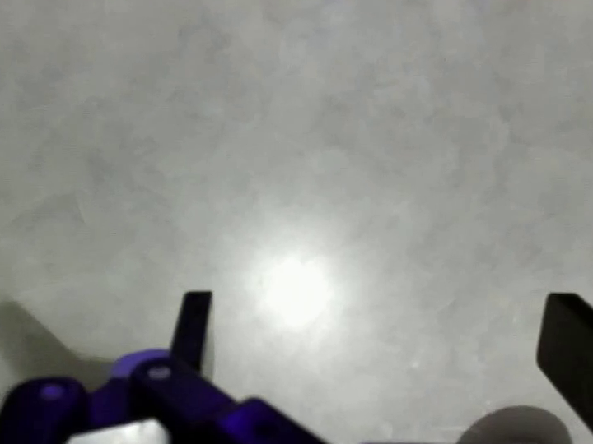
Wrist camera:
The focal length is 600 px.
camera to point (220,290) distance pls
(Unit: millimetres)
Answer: Approximately 619 mm.
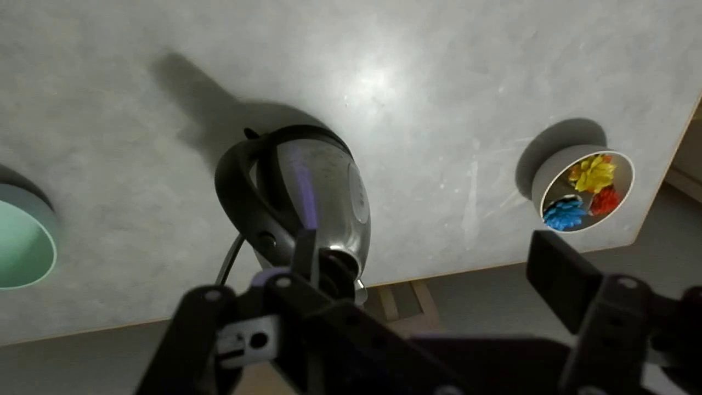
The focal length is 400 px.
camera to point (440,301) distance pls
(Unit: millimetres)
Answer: Approximately 836 mm.
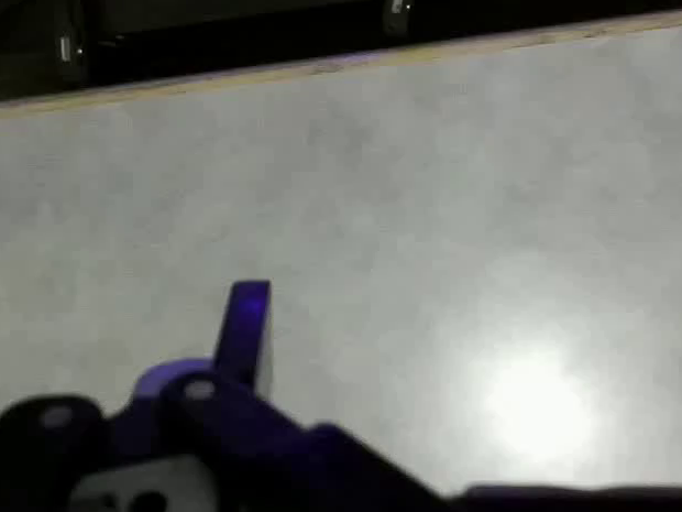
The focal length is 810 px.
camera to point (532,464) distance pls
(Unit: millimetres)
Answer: Approximately 629 mm.
